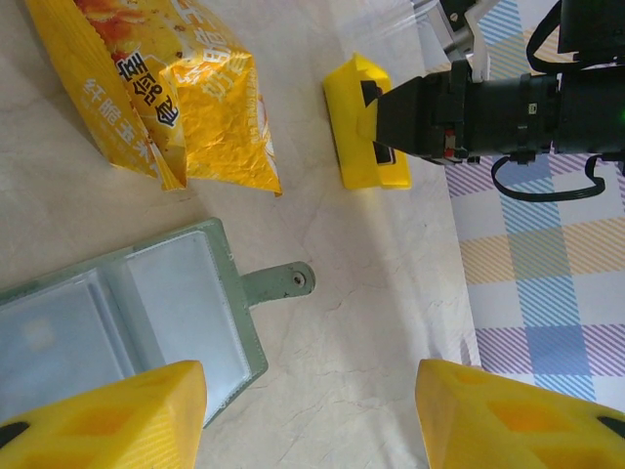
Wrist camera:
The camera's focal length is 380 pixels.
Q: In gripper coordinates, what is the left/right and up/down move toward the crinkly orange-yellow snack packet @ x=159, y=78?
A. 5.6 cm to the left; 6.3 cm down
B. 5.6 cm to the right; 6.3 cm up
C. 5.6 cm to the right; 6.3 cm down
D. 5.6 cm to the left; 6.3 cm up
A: D
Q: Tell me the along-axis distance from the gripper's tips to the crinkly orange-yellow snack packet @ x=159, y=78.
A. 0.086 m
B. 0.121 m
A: A
